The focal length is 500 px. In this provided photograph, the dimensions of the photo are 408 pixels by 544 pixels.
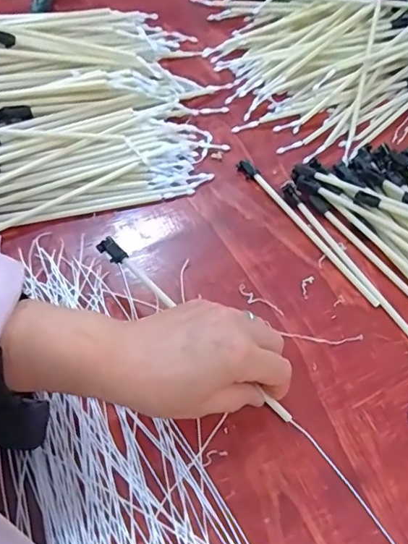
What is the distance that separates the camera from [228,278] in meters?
0.433

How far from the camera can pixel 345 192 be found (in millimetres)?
469

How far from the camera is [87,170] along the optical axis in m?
0.481

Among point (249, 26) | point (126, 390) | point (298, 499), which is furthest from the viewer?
point (249, 26)

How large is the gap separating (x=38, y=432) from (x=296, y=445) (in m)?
0.177

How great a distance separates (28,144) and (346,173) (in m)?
0.300

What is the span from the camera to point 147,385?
0.976 ft

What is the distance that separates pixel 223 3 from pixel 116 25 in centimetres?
18.7

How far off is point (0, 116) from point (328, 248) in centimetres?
31.7

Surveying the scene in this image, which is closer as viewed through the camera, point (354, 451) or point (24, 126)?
point (354, 451)

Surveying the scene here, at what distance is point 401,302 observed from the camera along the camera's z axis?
16.54 inches

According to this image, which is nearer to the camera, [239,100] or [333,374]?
[333,374]

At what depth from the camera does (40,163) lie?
1.553 feet

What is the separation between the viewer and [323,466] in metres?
0.342

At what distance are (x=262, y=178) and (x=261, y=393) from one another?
23.2cm

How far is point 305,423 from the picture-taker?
0.358 metres

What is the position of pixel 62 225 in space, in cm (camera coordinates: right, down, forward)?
(-12.8, -4.2, 46.9)

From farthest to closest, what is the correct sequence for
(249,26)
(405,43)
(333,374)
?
1. (249,26)
2. (405,43)
3. (333,374)

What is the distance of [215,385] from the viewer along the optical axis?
30.4cm

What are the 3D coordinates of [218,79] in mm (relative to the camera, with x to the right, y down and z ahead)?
(18, -218, 582)

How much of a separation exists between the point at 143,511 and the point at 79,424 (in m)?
0.078

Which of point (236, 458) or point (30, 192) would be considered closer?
point (236, 458)

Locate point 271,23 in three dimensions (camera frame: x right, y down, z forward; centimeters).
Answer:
(8.5, -30.7, 63.0)
